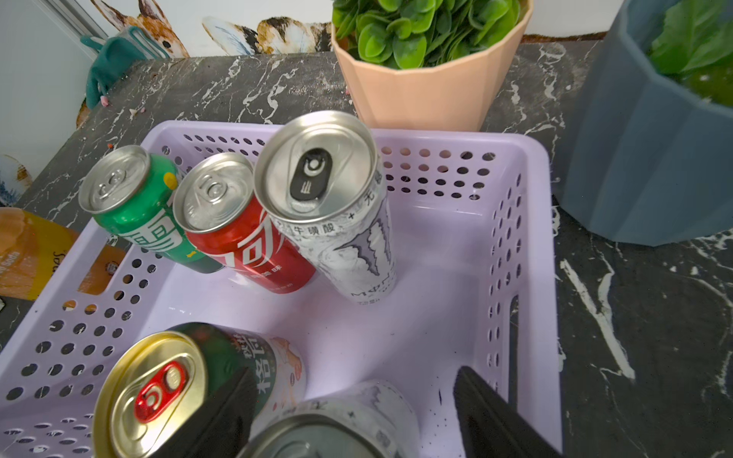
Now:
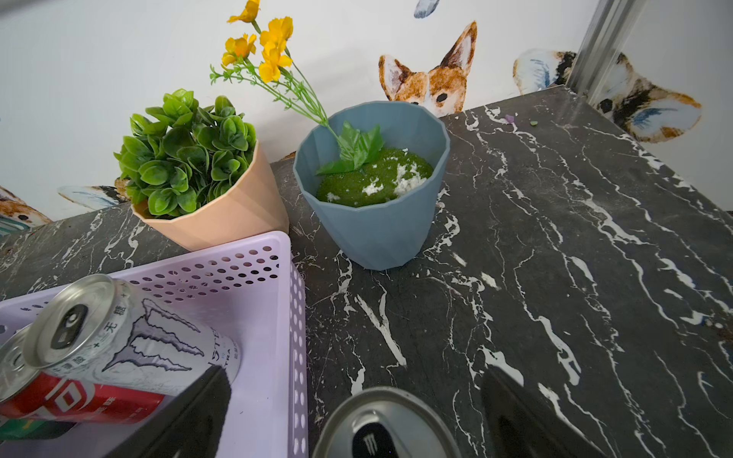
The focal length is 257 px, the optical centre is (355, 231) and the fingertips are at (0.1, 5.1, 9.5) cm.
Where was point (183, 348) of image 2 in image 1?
[387, 250]
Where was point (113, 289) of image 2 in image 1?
[365, 144]
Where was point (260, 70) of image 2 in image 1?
out of view
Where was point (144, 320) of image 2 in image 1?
[385, 202]
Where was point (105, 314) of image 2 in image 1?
[366, 177]
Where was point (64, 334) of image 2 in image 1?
[308, 184]
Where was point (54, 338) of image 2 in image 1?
[293, 184]
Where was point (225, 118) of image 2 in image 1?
out of view
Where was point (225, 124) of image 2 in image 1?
out of view
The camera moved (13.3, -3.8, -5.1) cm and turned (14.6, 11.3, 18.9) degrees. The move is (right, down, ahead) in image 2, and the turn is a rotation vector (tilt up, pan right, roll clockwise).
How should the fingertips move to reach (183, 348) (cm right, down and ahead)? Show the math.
Match in image 1: (387, 250)
Lens distortion: small
Without the rotation = (387, 250) rotated by (-14.6, -11.3, -18.9) degrees = (353, 314)
Shift in x = 353 - 183 = 170 px
Pixels from centre = 353 - 355 = -2 px
Depth = (focal length * move right - pixels from centre * move ahead) / shift = (257 * 13.3 - (-2) * (-5.1)) / 170 = (3418.1 - 10.2) / 170 = 3407.9 / 170 = 20.0 cm
Right of the camera: about -13.4 cm
Down from the camera: about 8.5 cm
Offset = (right, down, depth) - fingertips = (-13.4, 8.5, 20.0) - (0.1, 5.1, 9.5) = (-13.5, 3.4, 10.5) cm
Is that point where the fingertips would close? no
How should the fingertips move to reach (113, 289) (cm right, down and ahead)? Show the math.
Match in image 1: (365, 144)
Lens distortion: small
Without the rotation = (365, 144) rotated by (-14.6, -11.3, -18.9) degrees = (298, 220)
Shift in x = 298 - 113 = 185 px
Pixels from centre = 298 - 355 = -57 px
Depth = (focal length * move right - pixels from centre * move ahead) / shift = (257 * 13.3 - (-57) * (-5.1)) / 185 = (3418.1 - 290.7) / 185 = 3127.4 / 185 = 16.9 cm
Right of the camera: about -15.9 cm
Down from the camera: about 3.5 cm
Offset = (right, down, depth) - fingertips = (-15.9, 3.5, 16.9) - (0.1, 5.1, 9.5) = (-16.0, -1.6, 7.4) cm
Is that point where the fingertips would close? no
